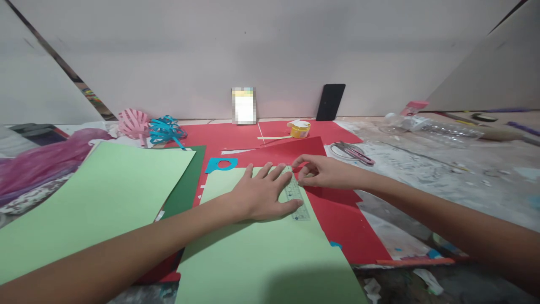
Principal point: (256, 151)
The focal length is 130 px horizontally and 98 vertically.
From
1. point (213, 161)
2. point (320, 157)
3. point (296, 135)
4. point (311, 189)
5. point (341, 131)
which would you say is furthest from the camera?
point (341, 131)

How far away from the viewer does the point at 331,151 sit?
366 mm

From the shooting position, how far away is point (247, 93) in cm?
47.0

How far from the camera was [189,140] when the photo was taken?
1.406 ft

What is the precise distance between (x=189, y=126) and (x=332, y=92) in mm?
542

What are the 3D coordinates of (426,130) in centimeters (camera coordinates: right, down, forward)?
(53.4, -8.8, 42.0)

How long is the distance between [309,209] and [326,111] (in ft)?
1.512

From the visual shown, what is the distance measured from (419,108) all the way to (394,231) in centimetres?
43.2

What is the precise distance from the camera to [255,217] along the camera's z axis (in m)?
0.198

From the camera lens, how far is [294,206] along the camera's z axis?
0.727 ft

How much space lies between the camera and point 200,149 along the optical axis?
0.377 metres

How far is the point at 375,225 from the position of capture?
0.212 metres

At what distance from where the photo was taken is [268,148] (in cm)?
35.5

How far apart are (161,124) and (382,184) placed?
55.2cm

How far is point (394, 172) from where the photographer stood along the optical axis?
1.002 ft

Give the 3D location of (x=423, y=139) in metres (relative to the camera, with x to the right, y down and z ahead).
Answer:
(0.517, -0.048, 0.415)

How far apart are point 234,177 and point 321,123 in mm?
431

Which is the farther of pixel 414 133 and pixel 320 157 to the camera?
pixel 414 133

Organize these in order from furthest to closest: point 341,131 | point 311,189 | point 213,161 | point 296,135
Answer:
point 341,131, point 296,135, point 213,161, point 311,189

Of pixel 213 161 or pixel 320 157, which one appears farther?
pixel 213 161

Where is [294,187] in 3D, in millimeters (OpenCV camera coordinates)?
(75, 98, 273)

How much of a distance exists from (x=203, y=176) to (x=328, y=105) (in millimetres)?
520
